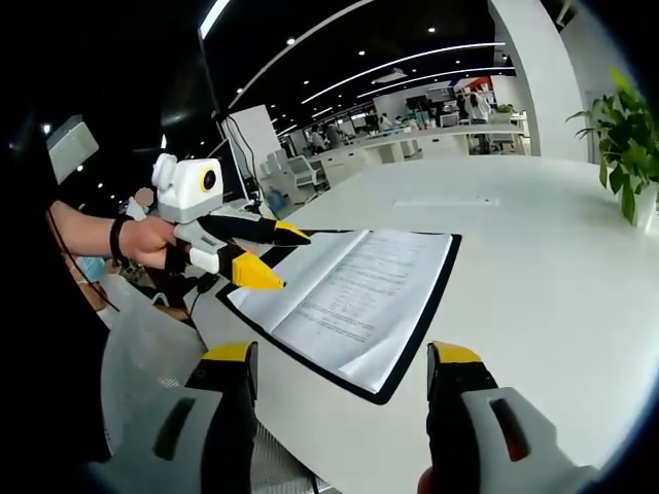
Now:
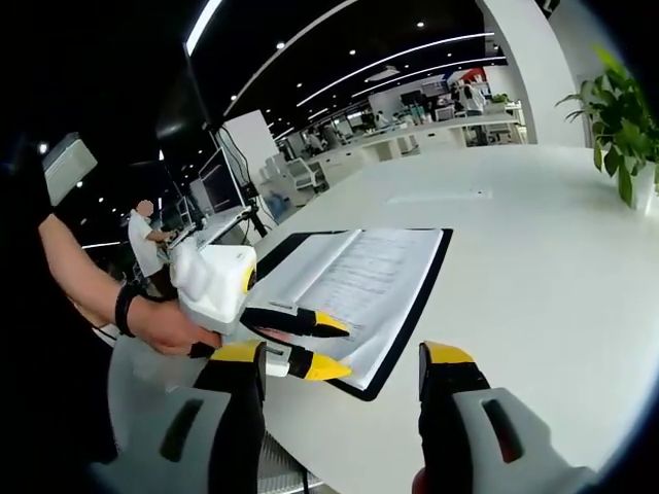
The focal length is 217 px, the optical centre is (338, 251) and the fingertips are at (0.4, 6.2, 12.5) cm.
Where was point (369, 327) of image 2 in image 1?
[380, 328]
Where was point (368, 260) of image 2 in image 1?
[377, 261]
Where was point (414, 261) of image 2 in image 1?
[424, 265]
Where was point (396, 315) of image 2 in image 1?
[408, 317]
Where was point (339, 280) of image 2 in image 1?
[347, 280]
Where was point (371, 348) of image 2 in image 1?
[383, 350]
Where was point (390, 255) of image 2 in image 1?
[400, 257]
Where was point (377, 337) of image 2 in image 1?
[389, 338]
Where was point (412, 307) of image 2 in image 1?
[424, 310]
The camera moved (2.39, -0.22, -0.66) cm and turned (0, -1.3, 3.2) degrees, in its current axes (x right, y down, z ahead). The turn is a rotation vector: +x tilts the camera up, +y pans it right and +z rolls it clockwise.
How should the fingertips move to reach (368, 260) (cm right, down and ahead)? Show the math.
Match in image 1: (377, 261)
Lens distortion: small
Without the rotation = (377, 261) rotated by (0, 1.3, -3.2) degrees = (383, 259)
Shift in x = 383 - 368 = 15 px
Pixels from centre = 383 - 338 = 45 px
Depth = (focal length · move right - pixels from centre · move ahead) / shift = (217 · 2.39 - 45 · (-0.66)) / 15 = (518.63 - (-29.7)) / 15 = 548.33 / 15 = 36.6 cm
Right of the camera = (x - centre x) · depth / focal length = (368 - 338) · 36.6 / 217 = 5.1 cm
Down from the camera = (y - centre y) · depth / focal length = (260 - 251) · 36.6 / 217 = 1.5 cm
From the fingertips = (right, down, depth) - fingertips = (5.1, 1.5, 36.6) - (0.4, 6.2, 12.5) = (4.7, -4.7, 24.1) cm
Between the fingers? no
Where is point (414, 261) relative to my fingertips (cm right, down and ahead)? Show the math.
Match in image 1: (424, 265)
Lens distortion: too large to triangulate
Depth by eye ≈ 32.3 cm
Right of the camera ≈ 11.8 cm
Down from the camera ≈ 1.6 cm
From the fingertips = (right, down, depth) - fingertips = (11.8, 1.6, 32.3) - (0.4, 6.2, 12.5) = (11.4, -4.6, 19.8) cm
Between the fingers? no
